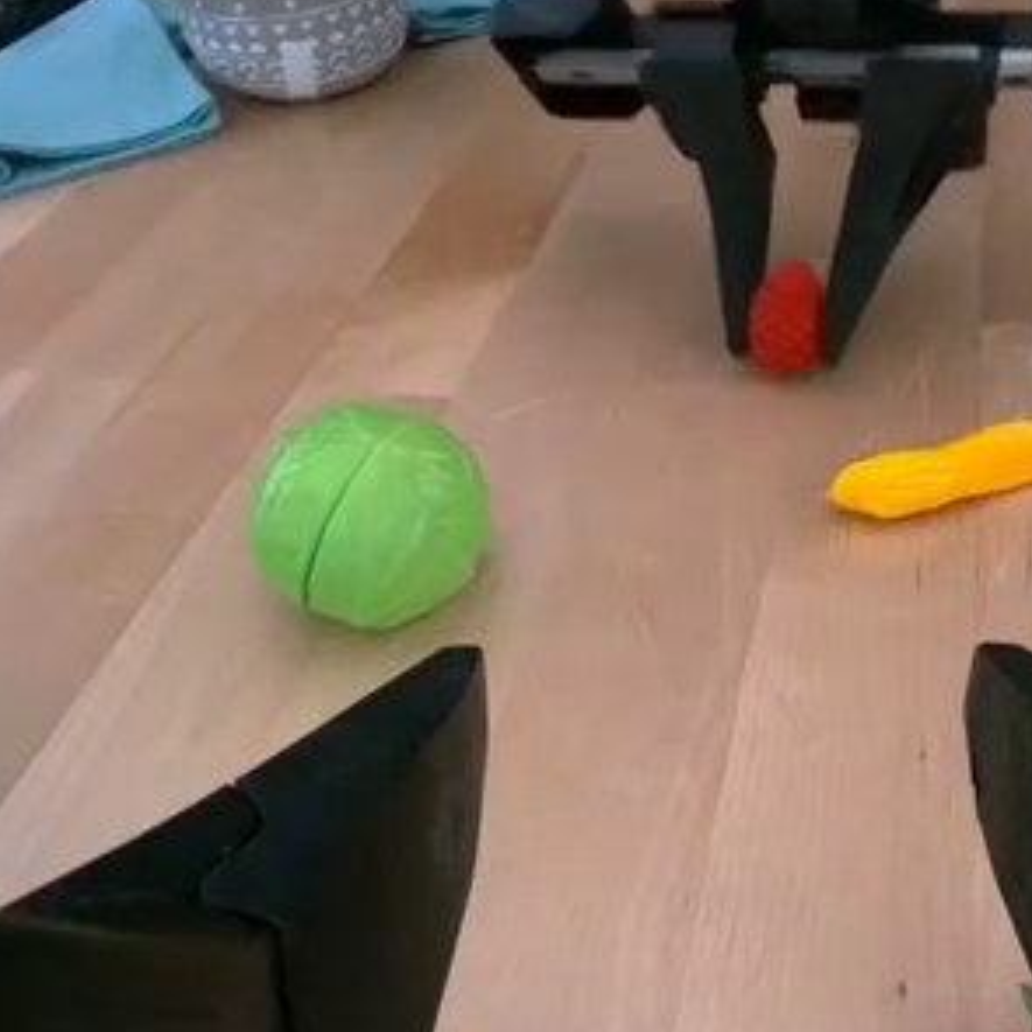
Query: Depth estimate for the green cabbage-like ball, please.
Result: 230 mm
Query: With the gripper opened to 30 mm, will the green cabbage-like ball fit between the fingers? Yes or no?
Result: no
